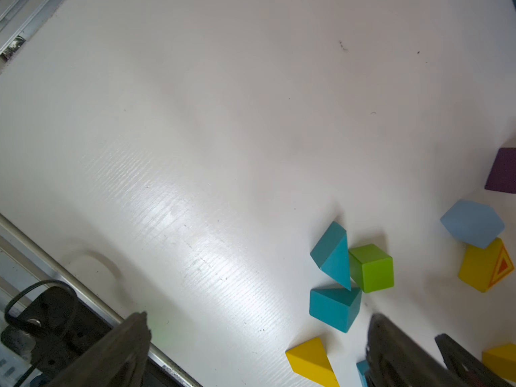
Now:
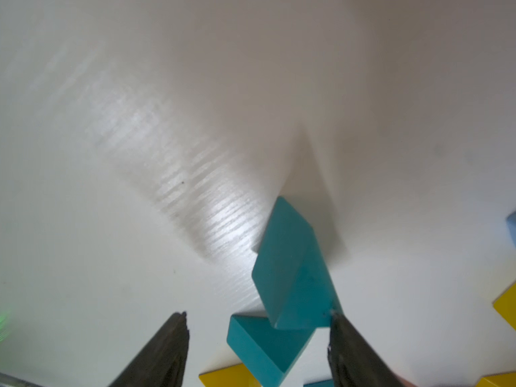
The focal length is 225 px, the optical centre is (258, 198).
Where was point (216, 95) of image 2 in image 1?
[311, 173]
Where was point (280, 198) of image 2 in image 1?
[335, 213]
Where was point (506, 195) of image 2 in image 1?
[435, 206]
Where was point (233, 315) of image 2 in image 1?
[311, 289]
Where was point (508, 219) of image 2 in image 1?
[441, 218]
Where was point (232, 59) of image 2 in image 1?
[317, 161]
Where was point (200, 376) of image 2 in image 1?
[286, 352]
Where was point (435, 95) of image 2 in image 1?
[390, 167]
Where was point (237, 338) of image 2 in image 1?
[316, 305]
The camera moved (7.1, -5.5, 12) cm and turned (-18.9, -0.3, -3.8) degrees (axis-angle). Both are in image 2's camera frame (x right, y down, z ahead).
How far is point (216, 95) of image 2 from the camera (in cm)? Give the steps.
Match in image 1: (311, 173)
Lens distortion: small, but non-square pixels can throw off triangulation
Depth by eye ~ 7.8 cm
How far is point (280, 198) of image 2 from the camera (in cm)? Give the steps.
Match in image 1: (335, 213)
Lens distortion: small
Corrected for the turn = (335, 213) rotated by (18.9, 0.3, 3.8) degrees = (340, 143)
Shift in x = 340 - 280 = 60 px
Pixels from centre = 340 - 258 = 82 px
Depth = (focal length * move right - pixels from centre * move ahead) / shift = (225 * 7.1 - 82 * 12) / 60 = (1597.5 - 984) / 60 = 613.5 / 60 = 10.2 cm
